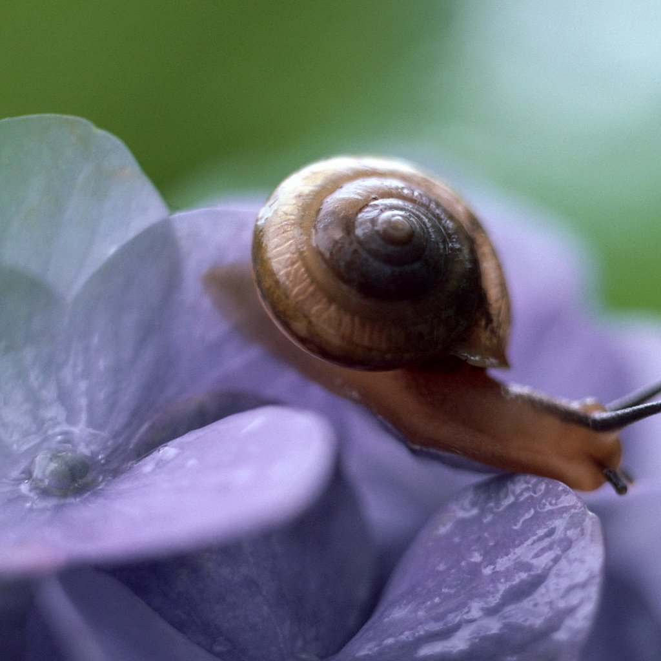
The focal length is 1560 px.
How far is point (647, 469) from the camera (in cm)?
10.0
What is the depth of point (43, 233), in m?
0.077
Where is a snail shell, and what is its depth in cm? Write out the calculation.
Pixel: (379, 268)
Endpoints: (258, 215), (508, 326)
Apparent size = √((508 - 258)² + (326 - 215)²) = 274 px
Physical size ≈ 1.4 cm
Depth = focal length × physical size / apparent size = 1560 × 1.4 / 274 = 8.0 cm
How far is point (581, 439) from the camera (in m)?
0.085
